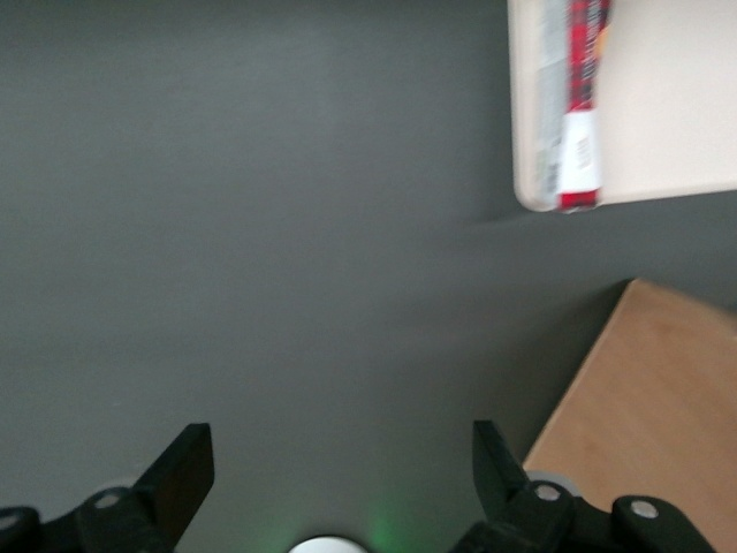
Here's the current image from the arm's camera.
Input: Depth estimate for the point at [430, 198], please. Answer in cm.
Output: 54.1 cm
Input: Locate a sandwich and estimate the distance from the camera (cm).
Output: I don't see the sandwich anywhere in the frame.
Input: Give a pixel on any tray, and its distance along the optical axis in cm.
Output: [679, 105], 48.9 cm
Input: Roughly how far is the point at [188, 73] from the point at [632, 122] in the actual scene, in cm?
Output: 50.9 cm
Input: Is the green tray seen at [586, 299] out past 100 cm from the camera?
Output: I can't answer that: there isn't a green tray in the photo.
